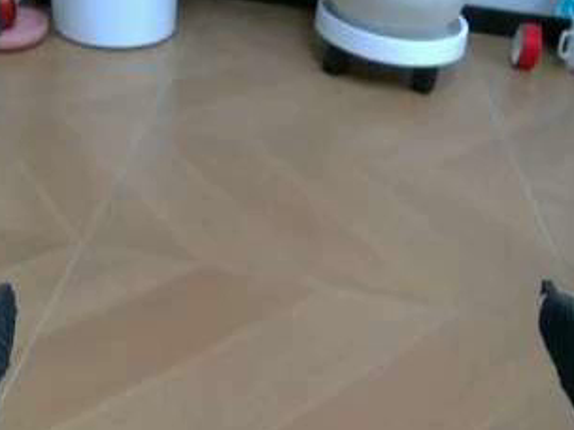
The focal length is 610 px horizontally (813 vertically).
From where the picture was taken, the spot at (448,242) is about 1.14 meters away.
The spot at (448,242) and the spot at (335,93) sit about 0.54 meters from each other.
From the lens, the spot at (12,91) is about 1.38 meters away.
The camera sees the spot at (335,93) at a depth of 1.57 meters.
From the lens, the spot at (501,85) is about 1.73 meters away.
The 3D distance between the spot at (501,85) and the spot at (484,44) comes to 0.29 meters.
